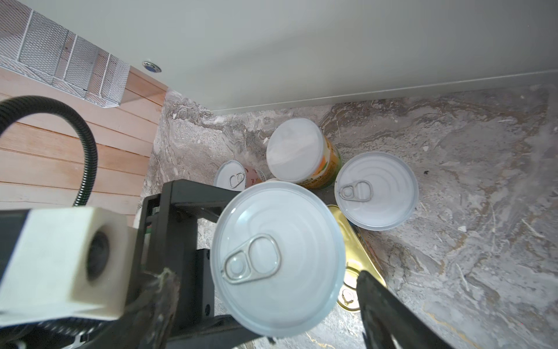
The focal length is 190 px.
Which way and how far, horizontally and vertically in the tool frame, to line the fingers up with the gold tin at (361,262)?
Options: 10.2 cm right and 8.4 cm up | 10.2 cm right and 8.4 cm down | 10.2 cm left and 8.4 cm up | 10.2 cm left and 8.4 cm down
10.2 cm right and 8.4 cm down
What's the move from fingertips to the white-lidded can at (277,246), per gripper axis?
0.8 cm right, 0.3 cm up and 1.8 cm forward
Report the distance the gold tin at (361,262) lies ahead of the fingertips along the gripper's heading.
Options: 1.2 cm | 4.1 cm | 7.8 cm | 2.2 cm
7.8 cm
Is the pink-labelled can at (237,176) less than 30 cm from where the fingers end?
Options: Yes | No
Yes
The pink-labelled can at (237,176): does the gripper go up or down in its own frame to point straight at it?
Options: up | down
down
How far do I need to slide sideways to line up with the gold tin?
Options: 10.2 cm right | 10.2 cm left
10.2 cm right
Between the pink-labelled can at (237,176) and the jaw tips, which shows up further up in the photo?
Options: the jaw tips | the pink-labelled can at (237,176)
the pink-labelled can at (237,176)
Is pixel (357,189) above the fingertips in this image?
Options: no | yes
yes
